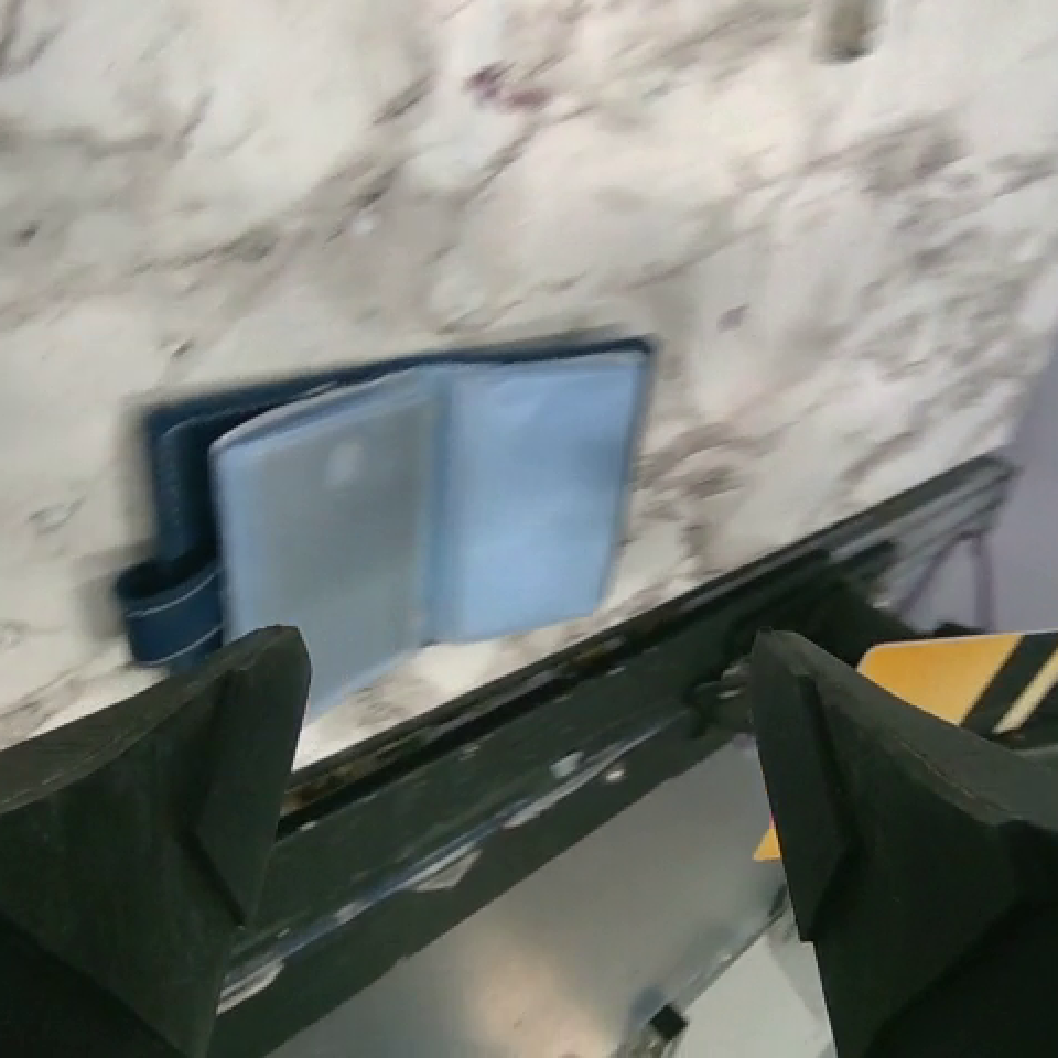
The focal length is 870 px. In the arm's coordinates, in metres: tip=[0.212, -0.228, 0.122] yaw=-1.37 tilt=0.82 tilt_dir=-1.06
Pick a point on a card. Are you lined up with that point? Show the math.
Card: at (944, 673)
Going straight down, the gripper lands at: (265, 463)
Offset right in the picture ≈ 0.071 m
Offset up in the picture ≈ -0.025 m
Picture right, in the arm's axes = (cos(yaw), sin(yaw)) = (cos(-1.37), sin(-1.37)) = (0.199, -0.980)
Picture up, in the arm's axes = (-sin(yaw), cos(yaw)) = (0.980, 0.199)
Move = offset right × picture right + offset up × picture up = 0.071 × (0.199, -0.980) + (-0.025) × (0.980, 0.199) = (-0.010, -0.075) m
New position = tip + move = (0.212, -0.228) + (-0.010, -0.075) = (0.202, -0.303) m
Distance to move = √((-0.010)² + (-0.075)²) = 0.076 m
Lined up (within 0.02 m)? 0.076 ≥ 0.02, so no
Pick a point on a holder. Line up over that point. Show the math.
Holder: at (406, 519)
Going straight down, the gripper lands at: (265, 463)
Offset right in the picture ≈ 0.038 m
Offset up in the picture ≈ -0.038 m
Picture right, in the arm's axes = (cos(yaw), sin(yaw)) = (cos(-1.37), sin(-1.37)) = (0.199, -0.980)
Picture up, in the arm's axes = (-sin(yaw), cos(yaw)) = (0.980, 0.199)
Move = offset right × picture right + offset up × picture up = 0.038 × (0.199, -0.980) + (-0.038) × (0.980, 0.199) = (-0.030, -0.045) m
New position = tip + move = (0.212, -0.228) + (-0.030, -0.045) = (0.182, -0.273) m
Distance to move = √((-0.030)² + (-0.045)²) = 0.054 m
Lined up already (within 0.02 m)? 0.054 ≥ 0.02, so no
